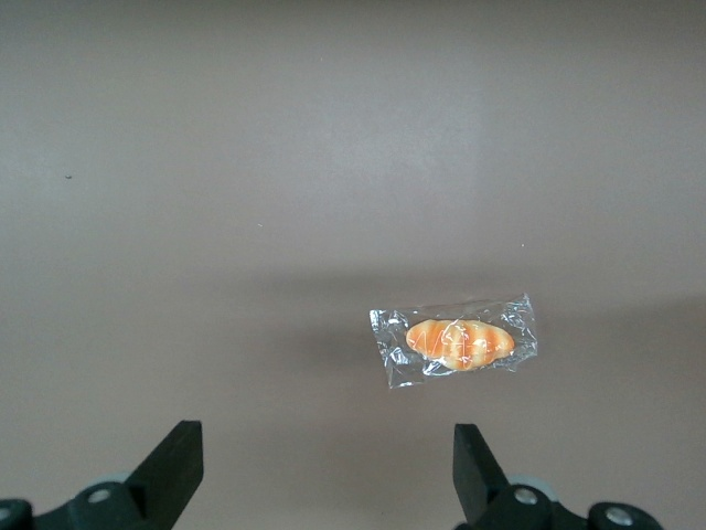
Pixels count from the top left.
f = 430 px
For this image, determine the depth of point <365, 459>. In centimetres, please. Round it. 60 cm.
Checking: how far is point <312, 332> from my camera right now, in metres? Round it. 0.57 m.
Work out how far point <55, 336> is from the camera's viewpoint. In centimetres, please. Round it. 60 cm.
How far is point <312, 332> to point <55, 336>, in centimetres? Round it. 37 cm.
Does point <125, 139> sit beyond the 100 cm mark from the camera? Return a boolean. False
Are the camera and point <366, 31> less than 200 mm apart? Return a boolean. False
